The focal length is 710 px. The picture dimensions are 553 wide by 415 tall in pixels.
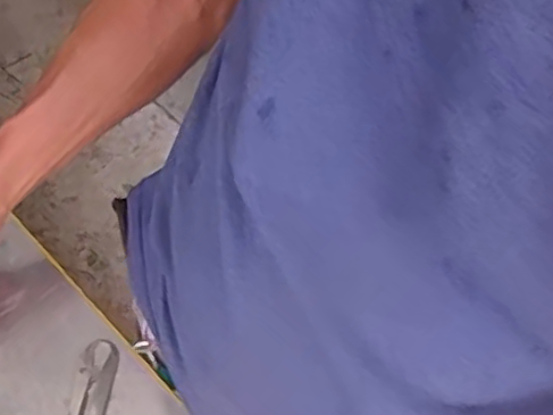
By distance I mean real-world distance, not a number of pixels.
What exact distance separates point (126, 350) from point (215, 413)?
0.161 metres

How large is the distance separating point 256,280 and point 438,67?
0.141m

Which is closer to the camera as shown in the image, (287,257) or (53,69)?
(287,257)

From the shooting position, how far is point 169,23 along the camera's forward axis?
481 mm

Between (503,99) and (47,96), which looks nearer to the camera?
(503,99)

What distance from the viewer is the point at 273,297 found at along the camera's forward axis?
33.2cm

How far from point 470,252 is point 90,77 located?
1.036 ft

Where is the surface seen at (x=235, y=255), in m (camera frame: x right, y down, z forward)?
(-0.020, 0.023, 0.341)

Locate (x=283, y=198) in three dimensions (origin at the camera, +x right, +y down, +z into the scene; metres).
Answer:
(0.003, -0.004, 0.308)

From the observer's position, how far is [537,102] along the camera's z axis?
21.9 centimetres

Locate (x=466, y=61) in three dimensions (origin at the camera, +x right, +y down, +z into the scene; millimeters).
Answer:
(58, -44, 226)

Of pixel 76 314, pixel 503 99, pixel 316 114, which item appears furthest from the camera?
pixel 76 314

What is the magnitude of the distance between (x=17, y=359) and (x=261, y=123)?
37.1 cm

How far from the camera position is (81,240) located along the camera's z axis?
4.741 ft

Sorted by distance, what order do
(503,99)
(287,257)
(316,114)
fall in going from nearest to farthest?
(503,99) → (316,114) → (287,257)

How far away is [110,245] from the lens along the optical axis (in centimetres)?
145.7

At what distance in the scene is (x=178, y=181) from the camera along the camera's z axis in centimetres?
39.5

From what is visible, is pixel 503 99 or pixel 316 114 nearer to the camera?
pixel 503 99

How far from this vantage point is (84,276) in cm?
140.9

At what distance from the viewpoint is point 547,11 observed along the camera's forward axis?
204mm

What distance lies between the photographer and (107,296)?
1.403 m

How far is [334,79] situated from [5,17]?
1.637 meters

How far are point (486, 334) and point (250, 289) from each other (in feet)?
0.355
